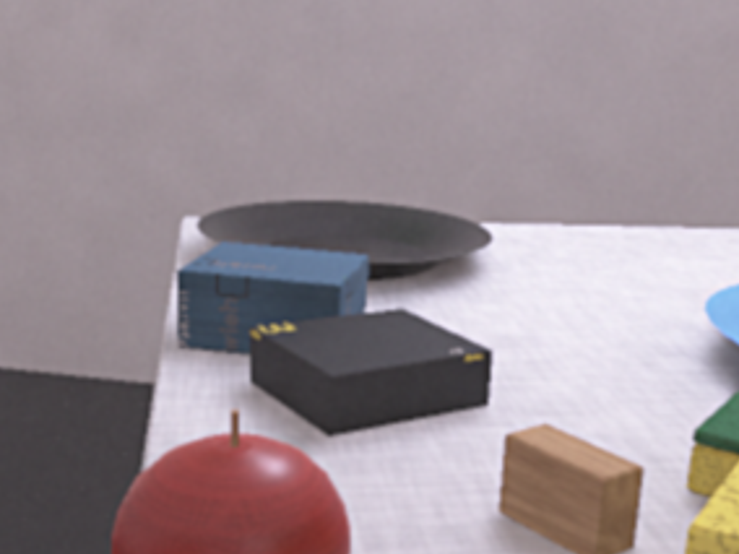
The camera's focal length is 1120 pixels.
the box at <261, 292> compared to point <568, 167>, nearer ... The box at <261, 292>.
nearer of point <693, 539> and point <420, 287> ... Point <693, 539>.
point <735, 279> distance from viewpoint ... 77.5 cm.
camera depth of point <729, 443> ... 41.4 cm.
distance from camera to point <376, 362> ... 48.0 cm.
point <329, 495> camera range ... 30.2 cm.
